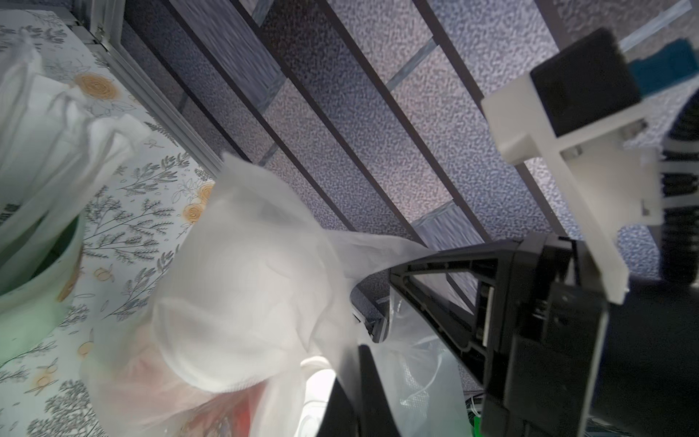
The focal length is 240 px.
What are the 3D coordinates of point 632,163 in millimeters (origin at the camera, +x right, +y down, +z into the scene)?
(103, -19, 90)

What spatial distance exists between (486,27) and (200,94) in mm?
443

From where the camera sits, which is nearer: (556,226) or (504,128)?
(504,128)

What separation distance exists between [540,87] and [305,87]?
31.8cm

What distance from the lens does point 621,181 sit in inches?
3.65

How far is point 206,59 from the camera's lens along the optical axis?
38.9 centimetres

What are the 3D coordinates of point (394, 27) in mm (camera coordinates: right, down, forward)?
(48, -206, 285)

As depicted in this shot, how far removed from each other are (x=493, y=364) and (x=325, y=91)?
344 millimetres

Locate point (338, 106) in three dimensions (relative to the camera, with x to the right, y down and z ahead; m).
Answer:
(-0.020, -0.148, 0.353)

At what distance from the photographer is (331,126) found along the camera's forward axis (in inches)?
14.59

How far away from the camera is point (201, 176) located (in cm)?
38.9

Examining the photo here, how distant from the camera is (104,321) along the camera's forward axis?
0.249 metres

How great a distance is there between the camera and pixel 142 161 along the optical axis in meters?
0.337

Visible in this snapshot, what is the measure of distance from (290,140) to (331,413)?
39.4 cm

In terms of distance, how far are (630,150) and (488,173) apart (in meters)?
0.260

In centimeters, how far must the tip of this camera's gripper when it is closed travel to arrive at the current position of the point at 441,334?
7.6

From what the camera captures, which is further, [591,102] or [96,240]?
[96,240]

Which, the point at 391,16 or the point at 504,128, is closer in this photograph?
the point at 504,128

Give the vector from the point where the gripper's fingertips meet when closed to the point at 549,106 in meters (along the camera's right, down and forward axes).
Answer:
(0.079, -0.092, 0.003)

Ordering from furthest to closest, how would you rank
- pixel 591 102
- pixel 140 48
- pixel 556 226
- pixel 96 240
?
1. pixel 140 48
2. pixel 556 226
3. pixel 96 240
4. pixel 591 102

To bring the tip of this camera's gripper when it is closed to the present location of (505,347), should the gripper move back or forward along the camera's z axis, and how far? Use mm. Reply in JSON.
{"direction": "forward", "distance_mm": 18}

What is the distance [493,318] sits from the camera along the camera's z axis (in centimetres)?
11.6

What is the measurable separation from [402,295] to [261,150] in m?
0.373

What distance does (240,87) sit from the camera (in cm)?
39.2

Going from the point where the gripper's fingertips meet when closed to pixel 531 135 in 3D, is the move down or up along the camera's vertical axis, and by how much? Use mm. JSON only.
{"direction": "up", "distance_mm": 83}

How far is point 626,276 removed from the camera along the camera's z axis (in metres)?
0.084

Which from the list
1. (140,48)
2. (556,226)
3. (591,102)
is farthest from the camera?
(140,48)
